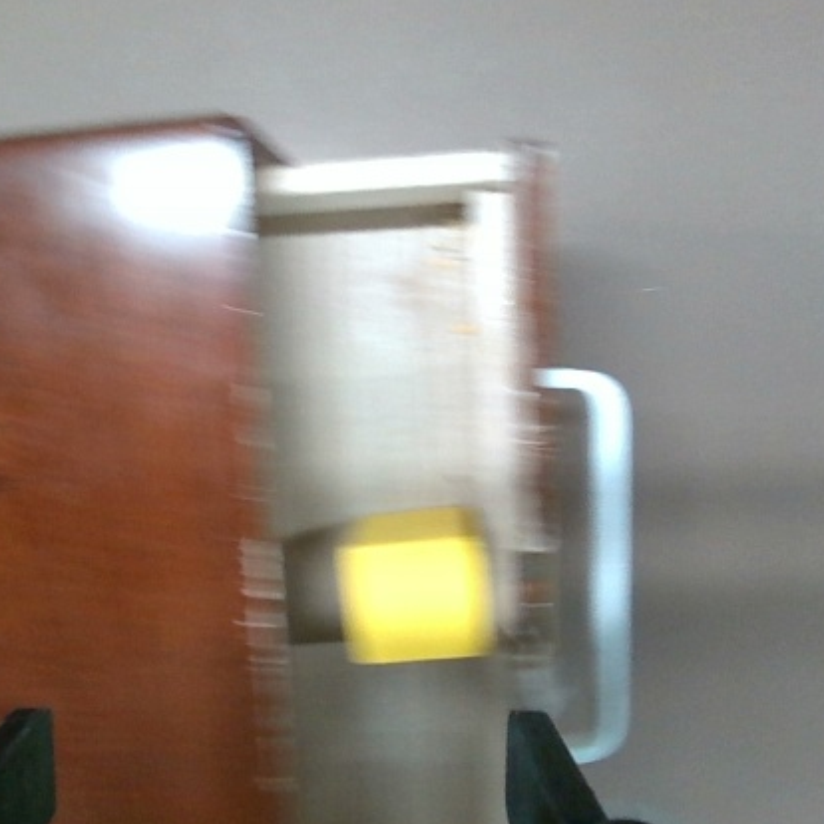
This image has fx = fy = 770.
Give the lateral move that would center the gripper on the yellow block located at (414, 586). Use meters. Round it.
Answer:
Right 0.04 m.
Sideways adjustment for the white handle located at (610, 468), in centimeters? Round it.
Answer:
Right 17 cm.
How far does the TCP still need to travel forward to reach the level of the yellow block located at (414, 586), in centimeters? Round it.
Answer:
About 13 cm.
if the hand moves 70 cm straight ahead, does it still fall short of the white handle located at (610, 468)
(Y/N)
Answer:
N.
